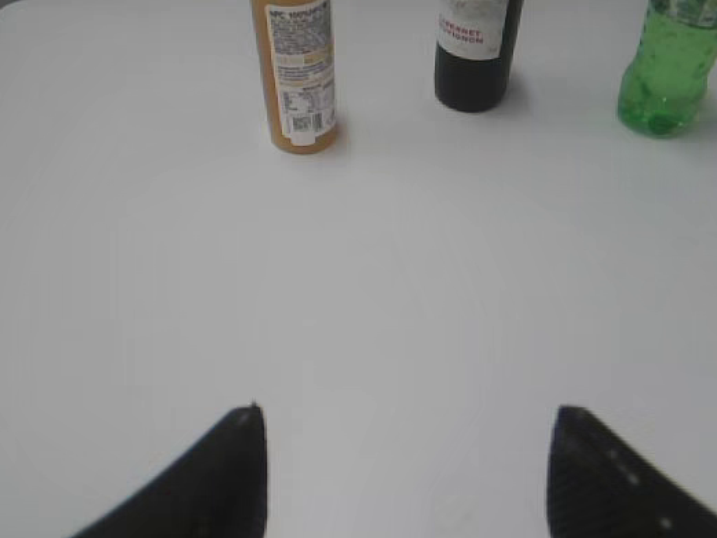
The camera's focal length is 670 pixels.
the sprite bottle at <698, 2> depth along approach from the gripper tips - 37 cm
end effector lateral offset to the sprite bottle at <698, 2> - Right by 19 cm
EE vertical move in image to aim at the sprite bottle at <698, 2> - Up
